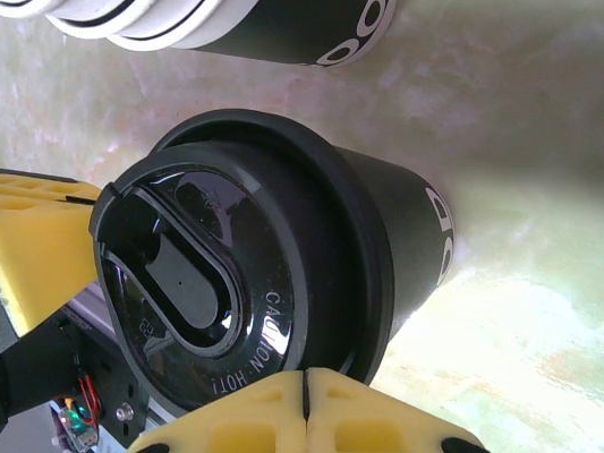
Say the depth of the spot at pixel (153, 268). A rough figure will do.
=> roughly 11cm
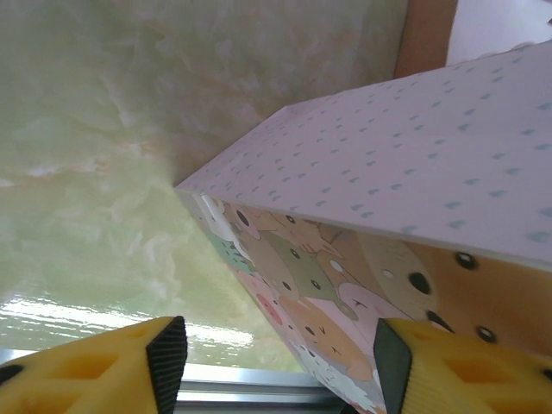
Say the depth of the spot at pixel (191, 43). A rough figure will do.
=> roughly 23cm
